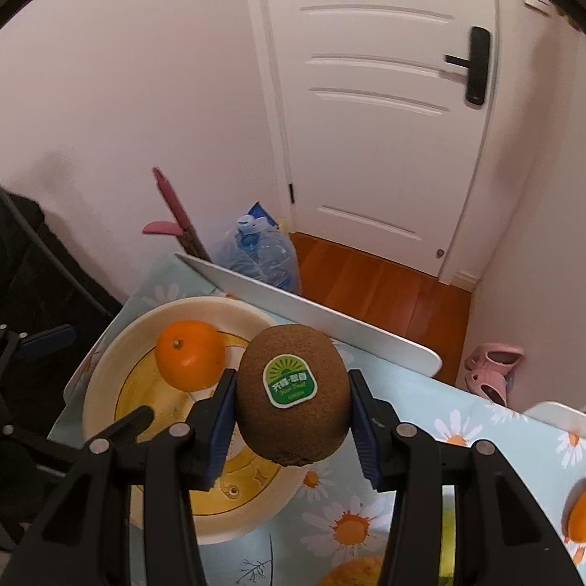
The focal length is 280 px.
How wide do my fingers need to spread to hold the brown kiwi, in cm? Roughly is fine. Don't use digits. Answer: Four centimetres.
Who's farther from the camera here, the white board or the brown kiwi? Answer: The white board.
